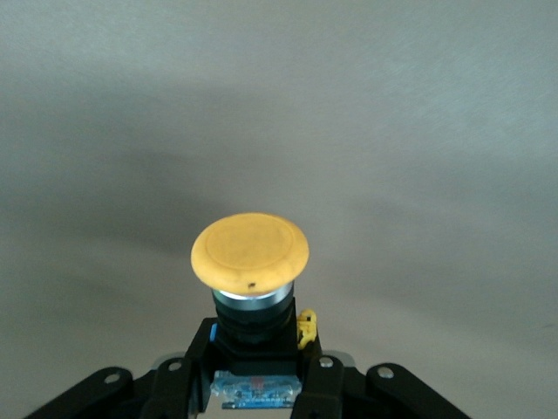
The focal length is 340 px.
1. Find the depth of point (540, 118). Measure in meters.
Looks like 0.234 m.
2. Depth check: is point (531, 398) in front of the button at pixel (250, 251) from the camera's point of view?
no
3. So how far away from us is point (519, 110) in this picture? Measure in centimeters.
Somewhere near 23.3 cm.
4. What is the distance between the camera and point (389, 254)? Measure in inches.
Somewhere near 10.8 in.
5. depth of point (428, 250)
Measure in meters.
0.271 m.
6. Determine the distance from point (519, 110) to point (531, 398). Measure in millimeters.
Roughly 263 mm in a straight line.
